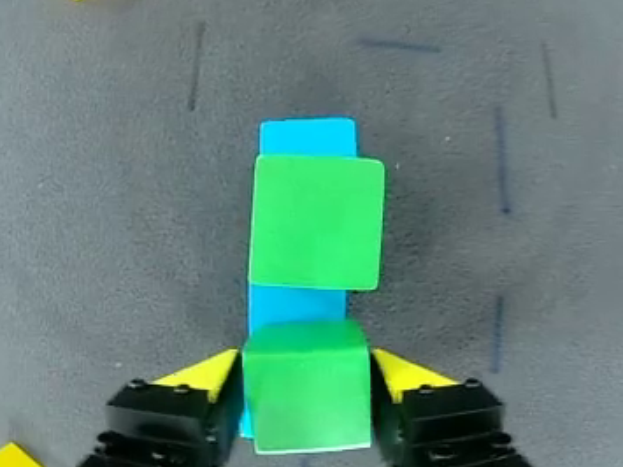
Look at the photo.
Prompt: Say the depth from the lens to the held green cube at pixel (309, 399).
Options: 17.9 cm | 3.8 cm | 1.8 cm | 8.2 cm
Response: 8.2 cm

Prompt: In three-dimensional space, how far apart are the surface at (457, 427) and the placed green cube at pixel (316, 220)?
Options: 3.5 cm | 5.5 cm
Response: 5.5 cm

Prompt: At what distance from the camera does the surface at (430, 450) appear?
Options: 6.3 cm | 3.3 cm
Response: 6.3 cm

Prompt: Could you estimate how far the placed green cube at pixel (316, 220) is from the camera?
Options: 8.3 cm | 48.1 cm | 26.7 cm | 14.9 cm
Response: 8.3 cm

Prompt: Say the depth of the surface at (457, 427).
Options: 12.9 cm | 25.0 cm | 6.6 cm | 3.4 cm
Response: 6.6 cm

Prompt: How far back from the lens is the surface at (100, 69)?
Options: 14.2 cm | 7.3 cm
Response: 14.2 cm

